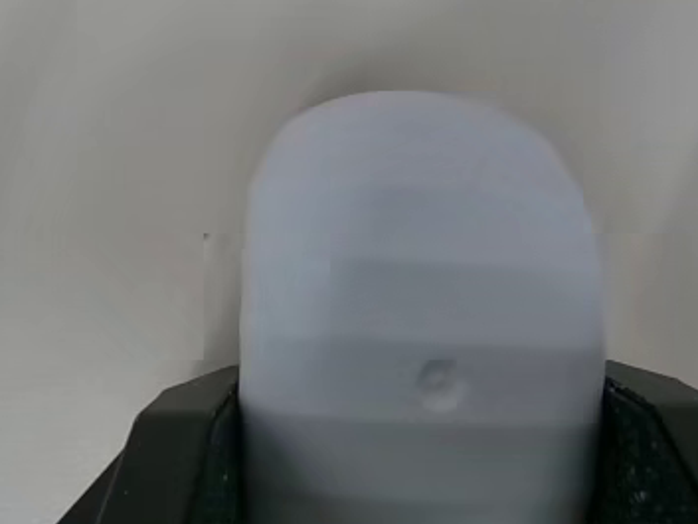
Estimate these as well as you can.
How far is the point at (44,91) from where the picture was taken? 4.0 inches.
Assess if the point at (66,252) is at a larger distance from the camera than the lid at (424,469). Yes.
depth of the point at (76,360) 4.0 inches.
